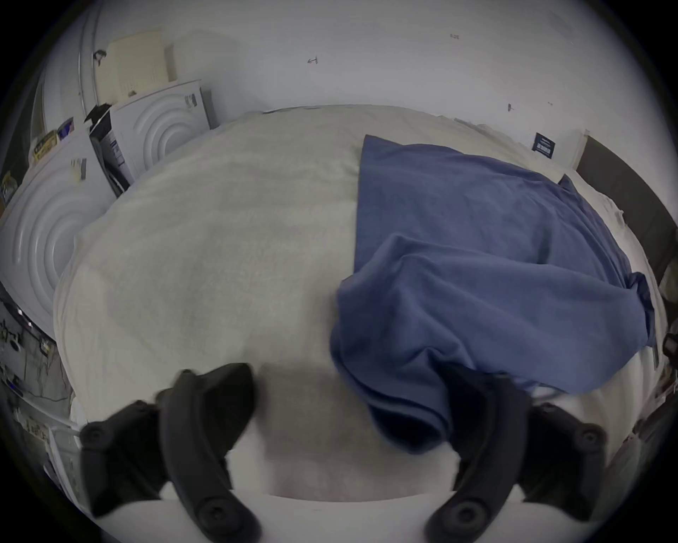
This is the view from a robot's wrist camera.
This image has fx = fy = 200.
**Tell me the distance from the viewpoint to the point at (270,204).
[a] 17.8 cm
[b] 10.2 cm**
[a] 17.8 cm

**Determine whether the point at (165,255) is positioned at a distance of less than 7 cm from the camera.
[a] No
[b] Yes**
[a] No

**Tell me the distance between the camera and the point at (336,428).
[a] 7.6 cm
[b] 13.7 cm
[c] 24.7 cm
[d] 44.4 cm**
[a] 7.6 cm

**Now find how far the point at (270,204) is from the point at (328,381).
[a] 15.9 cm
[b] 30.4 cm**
[a] 15.9 cm

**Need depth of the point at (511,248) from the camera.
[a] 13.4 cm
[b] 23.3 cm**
[a] 13.4 cm

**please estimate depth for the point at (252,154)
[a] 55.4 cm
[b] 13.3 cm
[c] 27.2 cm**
[c] 27.2 cm

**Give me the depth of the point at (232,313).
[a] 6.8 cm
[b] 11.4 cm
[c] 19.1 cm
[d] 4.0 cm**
[b] 11.4 cm

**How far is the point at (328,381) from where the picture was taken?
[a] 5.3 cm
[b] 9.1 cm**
[b] 9.1 cm

